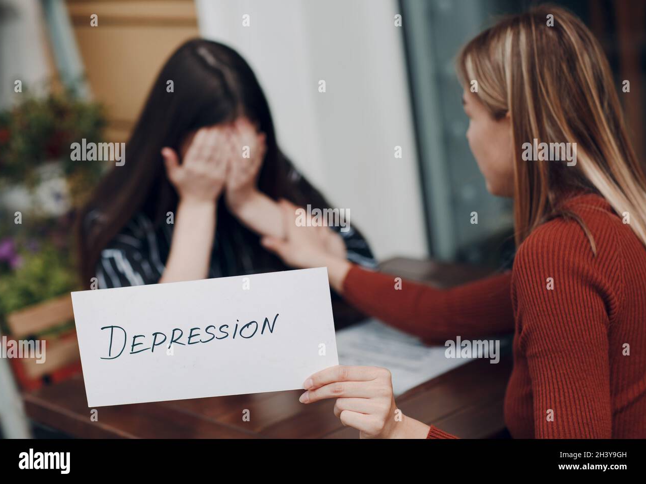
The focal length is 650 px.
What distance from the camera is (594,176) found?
82 cm

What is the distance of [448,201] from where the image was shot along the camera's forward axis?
8.64 feet

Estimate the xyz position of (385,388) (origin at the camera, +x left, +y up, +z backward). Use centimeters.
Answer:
(-7, -17, -73)

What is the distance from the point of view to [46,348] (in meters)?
1.86

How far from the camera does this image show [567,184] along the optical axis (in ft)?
2.81

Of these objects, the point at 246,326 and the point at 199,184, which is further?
the point at 199,184

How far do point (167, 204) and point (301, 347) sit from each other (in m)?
0.72

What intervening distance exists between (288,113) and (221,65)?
118cm

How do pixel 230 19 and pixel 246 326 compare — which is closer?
pixel 246 326

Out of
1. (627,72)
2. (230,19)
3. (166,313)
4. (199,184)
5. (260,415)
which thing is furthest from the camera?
(627,72)

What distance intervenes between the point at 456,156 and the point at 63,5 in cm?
206

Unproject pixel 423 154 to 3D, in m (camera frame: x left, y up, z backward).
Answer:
(-0.40, 0.35, -2.59)

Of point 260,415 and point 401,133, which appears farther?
point 401,133

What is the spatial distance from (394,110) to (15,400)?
1.66 meters

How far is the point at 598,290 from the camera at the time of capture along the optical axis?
0.74 metres

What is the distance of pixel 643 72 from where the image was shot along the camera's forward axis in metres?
2.86

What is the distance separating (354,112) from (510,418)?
1.80 m

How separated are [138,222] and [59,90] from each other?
5.63ft

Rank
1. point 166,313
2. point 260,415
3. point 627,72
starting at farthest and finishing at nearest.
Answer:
point 627,72 > point 260,415 > point 166,313

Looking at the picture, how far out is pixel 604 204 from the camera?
32.0 inches

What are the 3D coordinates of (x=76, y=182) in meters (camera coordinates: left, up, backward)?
(0.97, 0.23, -2.54)

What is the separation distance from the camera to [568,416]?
717mm

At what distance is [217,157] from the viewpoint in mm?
1284
